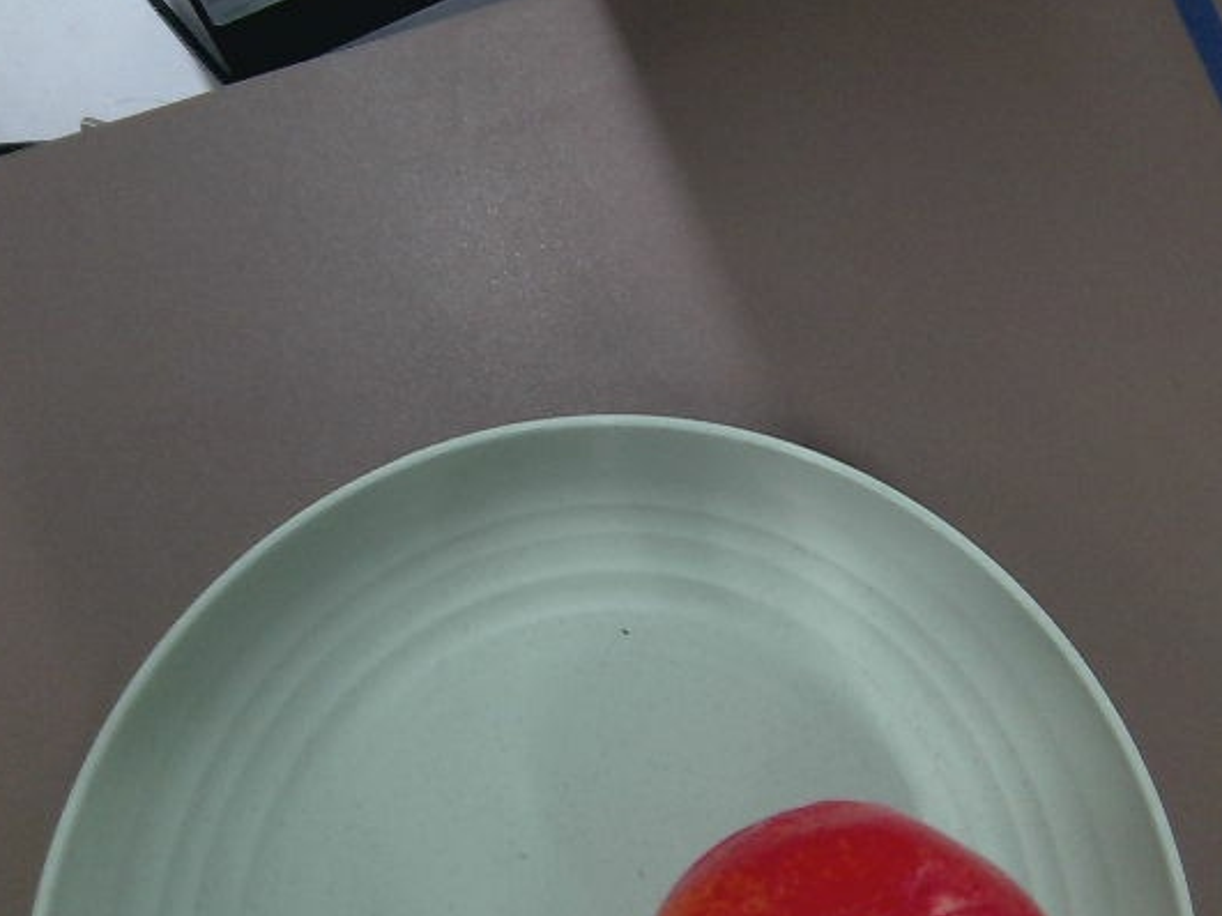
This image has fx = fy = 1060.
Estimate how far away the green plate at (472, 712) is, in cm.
21.8
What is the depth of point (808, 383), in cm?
26.8
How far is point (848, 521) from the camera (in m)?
0.239
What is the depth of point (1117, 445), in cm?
26.8
